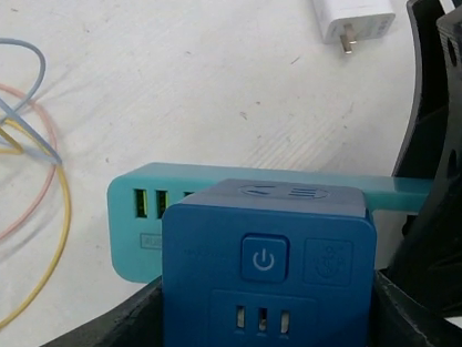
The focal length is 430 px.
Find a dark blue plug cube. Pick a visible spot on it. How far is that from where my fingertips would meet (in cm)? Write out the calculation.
Where the fingertips would meet: at (272, 279), depth ≈ 14.8 cm
Dark blue plug cube: at (268, 259), depth ≈ 11.7 cm
Forward = object depth - fingertip depth = 11.7 - 14.8 = -3.1 cm
Right of the fingertips ≈ 0.1 cm
Down from the fingertips ≈ -1.0 cm
Total distance = √(forward² + right² + down²) = √((-3.1)² + 0.1² + (-1.0)²) = 3.3 cm
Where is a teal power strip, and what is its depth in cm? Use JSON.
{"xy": [140, 195], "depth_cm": 18.7}
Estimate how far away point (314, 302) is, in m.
0.118
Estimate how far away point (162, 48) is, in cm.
32.5
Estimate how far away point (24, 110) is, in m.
0.299
